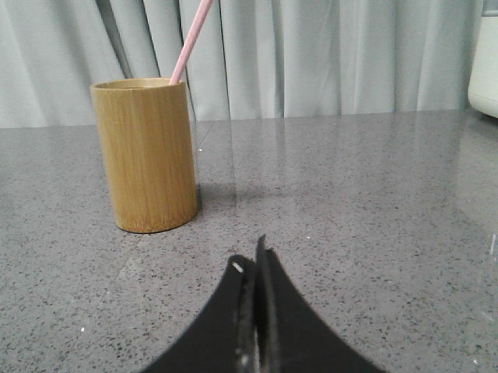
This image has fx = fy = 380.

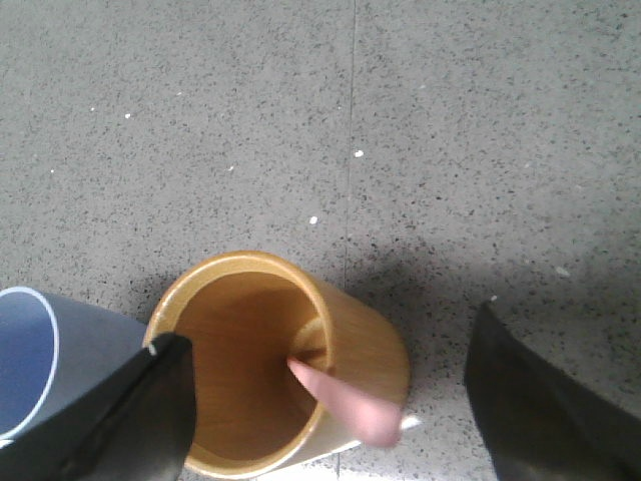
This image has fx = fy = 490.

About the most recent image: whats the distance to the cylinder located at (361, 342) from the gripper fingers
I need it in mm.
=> 83 millimeters
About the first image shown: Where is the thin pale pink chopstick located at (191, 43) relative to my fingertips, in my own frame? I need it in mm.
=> 51 millimeters left; 63 millimeters up; 240 millimeters forward
